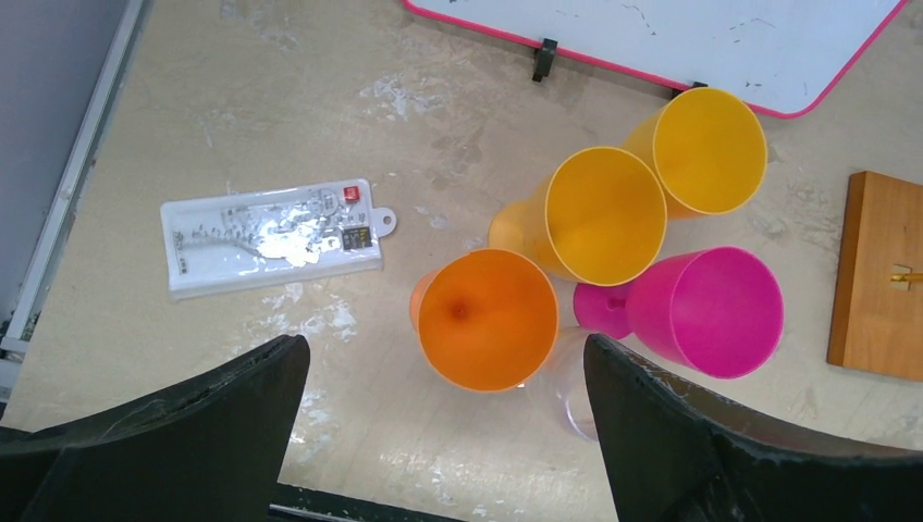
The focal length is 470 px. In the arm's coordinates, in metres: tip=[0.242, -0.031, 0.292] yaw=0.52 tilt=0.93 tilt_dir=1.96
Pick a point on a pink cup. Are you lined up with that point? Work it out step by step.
Pink cup: at (700, 307)
Going straight down, the gripper lands at: (416, 328)
Error right in the image ≈ 0.226 m
Error up in the image ≈ 0.014 m
Image right, in the arm's axes = (cos(yaw), sin(yaw)) = (cos(0.52), sin(0.52)) = (0.868, 0.497)
Image up, in the arm's axes = (-sin(yaw), cos(yaw)) = (-0.497, 0.868)
Move = error right · image right + error up · image up = 0.226 · (0.868, 0.497) + 0.014 · (-0.497, 0.868) = (0.189, 0.124) m
Target = tip + move = (0.242, -0.031) + (0.189, 0.124) = (0.431, 0.093) m
Distance to move = √(0.189² + 0.124²) = 0.226 m
Lined up (within 0.02 m)? 0.226 ≥ 0.02, so no
